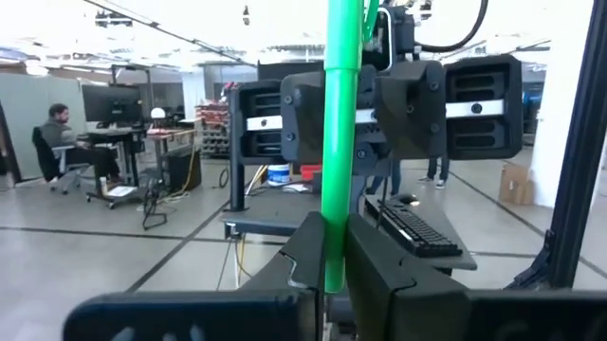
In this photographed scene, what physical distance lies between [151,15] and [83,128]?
1.939m

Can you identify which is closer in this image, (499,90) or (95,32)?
(499,90)

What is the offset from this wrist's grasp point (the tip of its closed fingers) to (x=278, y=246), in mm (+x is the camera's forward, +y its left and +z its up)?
(2842, 276, -686)

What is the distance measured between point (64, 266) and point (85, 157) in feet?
6.155

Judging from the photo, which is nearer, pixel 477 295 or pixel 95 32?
pixel 477 295

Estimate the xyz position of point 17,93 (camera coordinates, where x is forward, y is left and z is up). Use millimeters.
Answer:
(4203, 3987, 1108)

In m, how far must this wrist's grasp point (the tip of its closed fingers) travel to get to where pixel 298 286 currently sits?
0.052

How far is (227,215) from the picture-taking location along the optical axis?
0.994m

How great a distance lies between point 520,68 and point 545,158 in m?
4.520

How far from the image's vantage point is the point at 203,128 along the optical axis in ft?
17.558

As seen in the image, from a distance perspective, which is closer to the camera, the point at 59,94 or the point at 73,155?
the point at 73,155

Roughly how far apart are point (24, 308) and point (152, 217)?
1.517 m

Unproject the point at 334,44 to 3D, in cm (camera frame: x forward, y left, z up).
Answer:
(8.9, -0.8, 3.7)

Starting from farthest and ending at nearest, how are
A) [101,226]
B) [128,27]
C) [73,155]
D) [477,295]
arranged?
1. [128,27]
2. [73,155]
3. [101,226]
4. [477,295]

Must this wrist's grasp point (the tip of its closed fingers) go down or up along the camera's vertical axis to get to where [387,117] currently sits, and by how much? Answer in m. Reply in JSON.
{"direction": "up", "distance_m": 0.045}

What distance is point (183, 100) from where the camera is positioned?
206.74 inches

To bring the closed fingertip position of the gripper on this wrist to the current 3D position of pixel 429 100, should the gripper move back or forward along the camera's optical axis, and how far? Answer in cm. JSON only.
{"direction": "forward", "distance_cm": 7.1}

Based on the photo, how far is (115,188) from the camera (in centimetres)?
397.5

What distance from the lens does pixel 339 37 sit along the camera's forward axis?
8.8 cm

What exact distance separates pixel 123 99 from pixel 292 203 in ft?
12.126

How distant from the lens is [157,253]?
8.924 ft

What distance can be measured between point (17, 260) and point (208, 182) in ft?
8.074

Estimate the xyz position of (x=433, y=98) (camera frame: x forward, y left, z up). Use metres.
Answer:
(0.180, -0.075, 0.044)

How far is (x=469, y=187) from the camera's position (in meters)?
4.640

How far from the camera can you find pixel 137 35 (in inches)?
189.98

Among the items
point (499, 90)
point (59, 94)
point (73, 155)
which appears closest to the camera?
point (499, 90)

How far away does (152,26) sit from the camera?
466.4 centimetres
